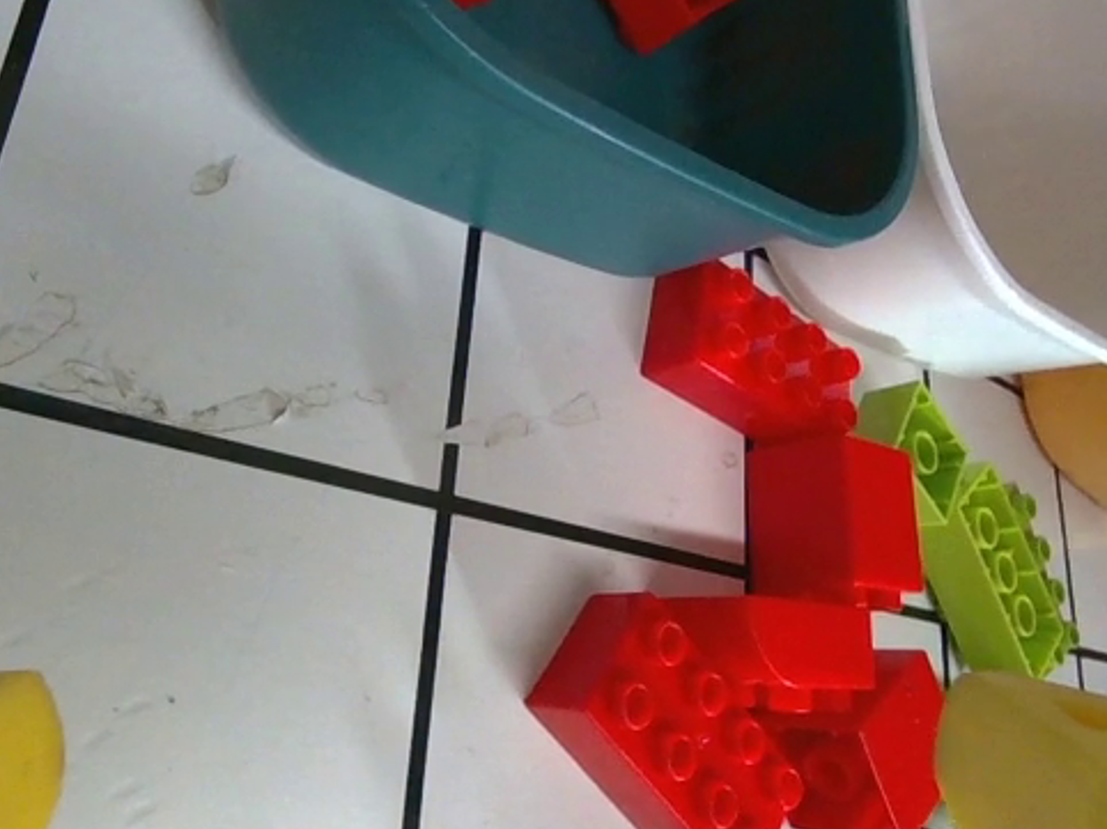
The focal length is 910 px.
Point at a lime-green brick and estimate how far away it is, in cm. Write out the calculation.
Position in the image: (903, 419)
Opposite edges: (878, 391), (954, 500)
Span in pixels = sqrt((954 - 878)^2 + (500 - 391)^2) = 133 px
Physical span: about 3.9 cm
Depth = focal length * physical span / span in pixels = 910 * 3.9 / 133 = 26.7 cm
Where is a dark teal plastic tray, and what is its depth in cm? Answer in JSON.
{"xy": [511, 113], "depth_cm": 14.8}
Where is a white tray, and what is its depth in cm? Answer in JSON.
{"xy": [1025, 258], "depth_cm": 34.5}
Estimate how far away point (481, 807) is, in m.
0.181
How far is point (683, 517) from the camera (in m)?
0.235
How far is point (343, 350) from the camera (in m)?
0.185
